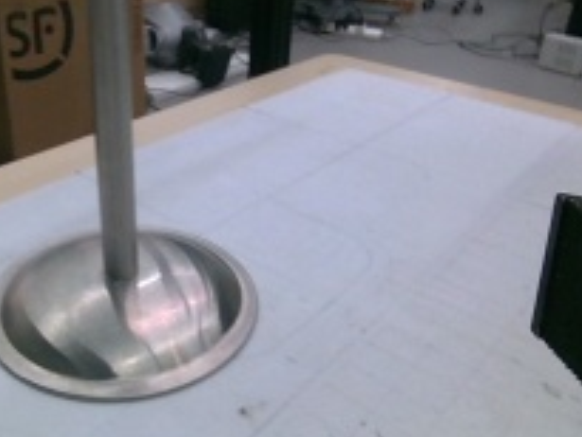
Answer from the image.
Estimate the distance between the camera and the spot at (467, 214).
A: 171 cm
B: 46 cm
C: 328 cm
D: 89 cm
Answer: B
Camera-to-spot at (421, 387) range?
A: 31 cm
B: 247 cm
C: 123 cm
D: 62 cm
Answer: A
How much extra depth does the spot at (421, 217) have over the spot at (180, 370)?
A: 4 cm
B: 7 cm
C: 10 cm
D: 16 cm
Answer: D
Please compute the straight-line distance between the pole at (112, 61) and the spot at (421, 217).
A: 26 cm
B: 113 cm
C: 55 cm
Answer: A
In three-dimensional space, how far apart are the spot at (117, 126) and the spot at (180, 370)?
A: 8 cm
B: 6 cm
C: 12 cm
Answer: C
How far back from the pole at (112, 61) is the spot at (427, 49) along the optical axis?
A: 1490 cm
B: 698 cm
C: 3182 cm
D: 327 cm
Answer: D
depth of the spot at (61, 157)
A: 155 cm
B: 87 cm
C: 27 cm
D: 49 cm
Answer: D
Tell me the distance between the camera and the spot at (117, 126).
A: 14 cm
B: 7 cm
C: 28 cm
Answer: C
